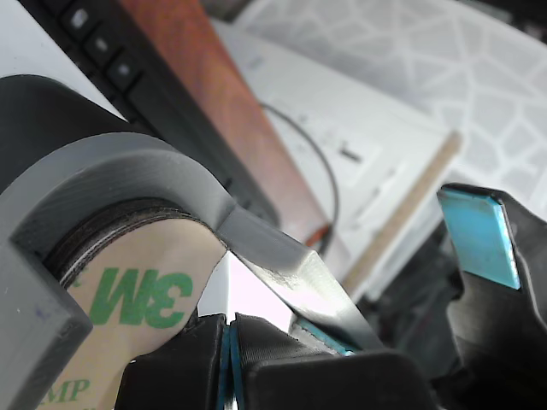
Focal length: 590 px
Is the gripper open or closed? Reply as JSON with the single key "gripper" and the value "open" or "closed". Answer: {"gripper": "open"}
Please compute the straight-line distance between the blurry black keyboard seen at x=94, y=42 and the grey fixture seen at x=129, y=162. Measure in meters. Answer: about 0.37 m
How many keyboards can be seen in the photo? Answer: Just one
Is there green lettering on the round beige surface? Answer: Yes, there is green lettering on it.
